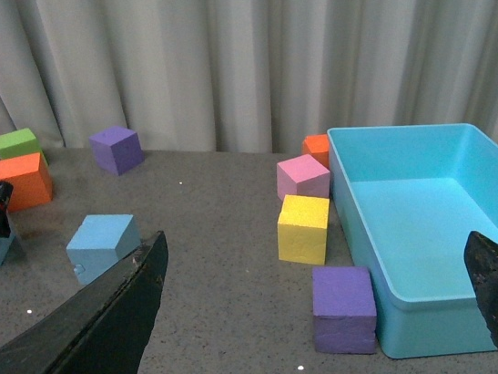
Q1. The gripper should point straight at the nicked block located at (344, 305). How far must it move in each in-plane direction?
Options: right by 2 in, down by 8 in | right by 2 in, up by 8 in | left by 2 in, up by 8 in | left by 2 in, down by 8 in
A1. right by 2 in, down by 8 in

Q2. How far away is the yellow cube from the hand's fingertips?
Options: 25 in | 7 in | 13 in
A2. 13 in

Q3. What is the forward (approach-axis) distance from the jaw tips to the nicked block located at (344, 305)?
Options: 4 in | 6 in
A3. 6 in

